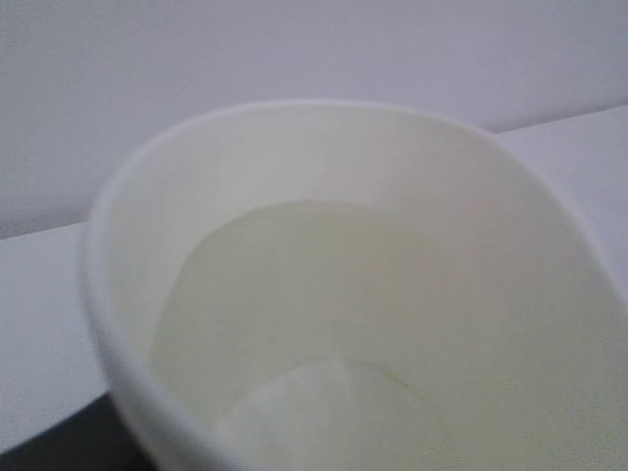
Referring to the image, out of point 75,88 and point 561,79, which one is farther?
point 561,79

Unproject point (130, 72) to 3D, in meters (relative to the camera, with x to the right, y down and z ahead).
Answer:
(-0.126, -0.101, 0.334)

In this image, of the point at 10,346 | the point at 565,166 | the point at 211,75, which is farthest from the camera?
the point at 565,166

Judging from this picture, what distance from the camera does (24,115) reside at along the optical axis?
31.6cm

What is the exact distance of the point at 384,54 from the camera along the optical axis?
1.417 feet

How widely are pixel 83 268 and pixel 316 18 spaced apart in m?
0.250

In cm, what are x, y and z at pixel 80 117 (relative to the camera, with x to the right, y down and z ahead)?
(-16.0, -7.0, 33.5)

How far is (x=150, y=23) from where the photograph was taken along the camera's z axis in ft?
1.054

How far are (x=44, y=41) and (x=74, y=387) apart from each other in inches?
8.08

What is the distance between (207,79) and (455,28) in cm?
24.2

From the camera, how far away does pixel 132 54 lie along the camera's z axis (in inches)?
12.91

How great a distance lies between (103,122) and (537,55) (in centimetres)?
44.6

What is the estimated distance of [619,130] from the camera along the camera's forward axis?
583 mm

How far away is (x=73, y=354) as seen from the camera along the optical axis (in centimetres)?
25.6

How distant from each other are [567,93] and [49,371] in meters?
0.610

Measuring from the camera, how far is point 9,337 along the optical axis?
262 mm

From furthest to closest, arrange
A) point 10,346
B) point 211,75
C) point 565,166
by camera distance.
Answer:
1. point 565,166
2. point 211,75
3. point 10,346

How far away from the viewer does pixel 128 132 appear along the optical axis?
35.8cm

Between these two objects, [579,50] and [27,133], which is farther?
[579,50]

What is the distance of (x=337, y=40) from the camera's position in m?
0.400

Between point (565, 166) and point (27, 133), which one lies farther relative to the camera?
point (565, 166)

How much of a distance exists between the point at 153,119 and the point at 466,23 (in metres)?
0.301

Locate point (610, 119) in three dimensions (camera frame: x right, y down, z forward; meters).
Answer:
(0.374, -0.126, 0.614)
